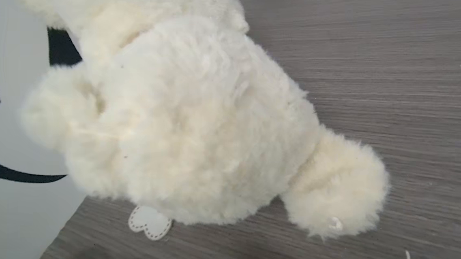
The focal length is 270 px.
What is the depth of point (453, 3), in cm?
25.9
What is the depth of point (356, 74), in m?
0.23
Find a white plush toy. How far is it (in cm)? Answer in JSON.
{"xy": [181, 126], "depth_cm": 10.6}
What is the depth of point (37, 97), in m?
0.11
